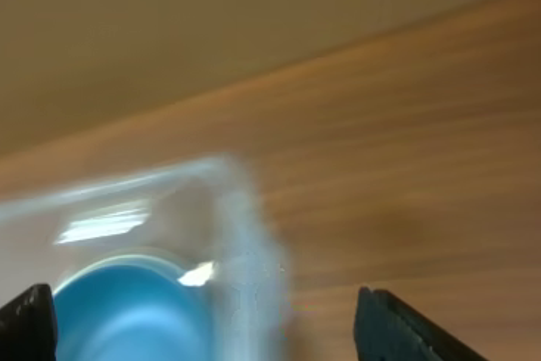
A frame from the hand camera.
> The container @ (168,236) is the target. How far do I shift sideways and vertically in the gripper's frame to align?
5.0 cm left and 21.0 cm down
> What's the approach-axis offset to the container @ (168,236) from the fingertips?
30.4 cm
